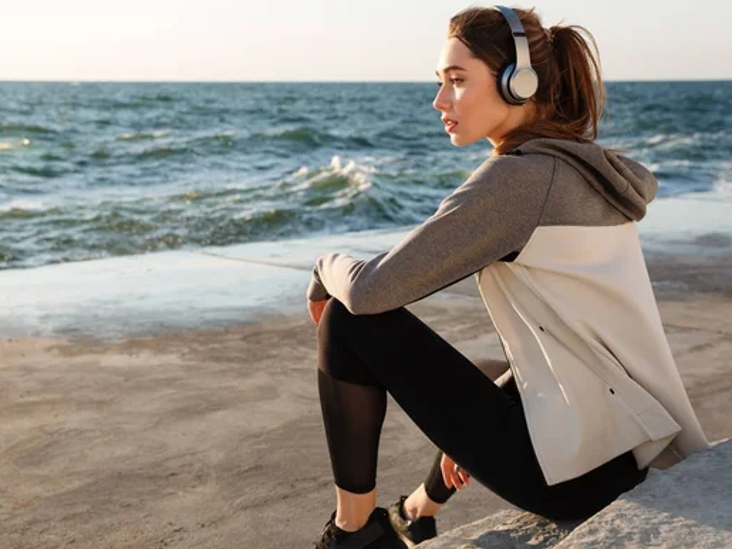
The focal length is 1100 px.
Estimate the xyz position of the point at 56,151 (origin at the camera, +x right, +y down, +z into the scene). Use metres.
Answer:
(-6.15, -2.44, 21.84)

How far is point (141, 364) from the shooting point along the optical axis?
15.3 ft

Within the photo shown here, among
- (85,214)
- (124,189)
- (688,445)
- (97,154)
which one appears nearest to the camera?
(688,445)

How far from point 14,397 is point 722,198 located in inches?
339

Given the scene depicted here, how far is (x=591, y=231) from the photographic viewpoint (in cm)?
218

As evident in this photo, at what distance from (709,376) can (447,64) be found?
8.55ft

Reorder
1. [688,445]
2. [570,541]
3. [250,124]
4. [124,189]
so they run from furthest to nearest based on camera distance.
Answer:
[250,124] → [124,189] → [688,445] → [570,541]

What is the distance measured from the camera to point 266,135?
27.4 m

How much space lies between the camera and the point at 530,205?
6.95ft

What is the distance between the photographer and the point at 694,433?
2279mm

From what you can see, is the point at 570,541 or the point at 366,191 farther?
the point at 366,191

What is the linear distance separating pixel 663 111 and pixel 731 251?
138 feet

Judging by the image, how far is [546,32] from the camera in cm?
233

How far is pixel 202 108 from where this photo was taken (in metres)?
44.2

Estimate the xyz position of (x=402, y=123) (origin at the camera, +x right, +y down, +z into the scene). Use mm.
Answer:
(1274, -5221, 38072)

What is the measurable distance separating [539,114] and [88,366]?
2850 mm

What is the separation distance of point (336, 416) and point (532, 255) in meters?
0.57

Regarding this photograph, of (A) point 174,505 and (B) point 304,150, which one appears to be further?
(B) point 304,150

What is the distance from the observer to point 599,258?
7.21ft

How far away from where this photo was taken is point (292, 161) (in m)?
21.6

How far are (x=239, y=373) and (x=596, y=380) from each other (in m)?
2.58

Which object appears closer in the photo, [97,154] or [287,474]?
[287,474]

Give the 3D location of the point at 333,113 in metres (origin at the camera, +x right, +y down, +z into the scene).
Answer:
(-1.35, -6.67, 45.60)
